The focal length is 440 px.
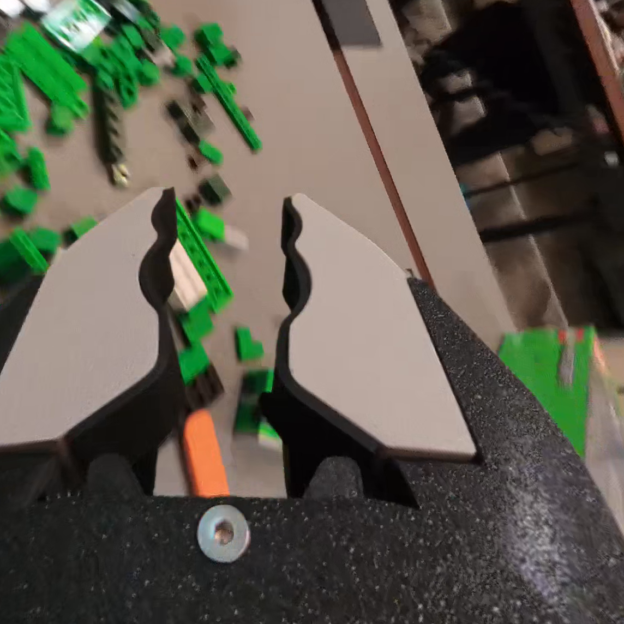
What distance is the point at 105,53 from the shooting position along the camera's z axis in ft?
0.558

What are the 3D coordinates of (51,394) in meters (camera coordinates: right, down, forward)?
(-0.041, 0.013, 0.066)

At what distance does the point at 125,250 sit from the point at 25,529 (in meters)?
0.058

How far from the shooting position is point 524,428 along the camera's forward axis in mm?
76

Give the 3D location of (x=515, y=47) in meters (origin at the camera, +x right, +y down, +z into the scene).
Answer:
(0.620, -0.829, 1.368)

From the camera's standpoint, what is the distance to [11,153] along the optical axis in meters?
0.137

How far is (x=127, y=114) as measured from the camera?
0.184m

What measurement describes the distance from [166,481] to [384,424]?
14.3 cm

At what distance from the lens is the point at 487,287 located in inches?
20.74

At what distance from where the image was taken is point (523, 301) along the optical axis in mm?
3173

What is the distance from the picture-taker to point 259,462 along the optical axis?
229 millimetres

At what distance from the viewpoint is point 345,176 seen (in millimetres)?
332

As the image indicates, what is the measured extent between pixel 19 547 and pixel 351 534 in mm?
37

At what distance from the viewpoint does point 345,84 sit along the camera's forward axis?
14.13 inches

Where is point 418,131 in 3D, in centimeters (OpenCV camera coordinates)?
(10.9, -19.2, 45.9)
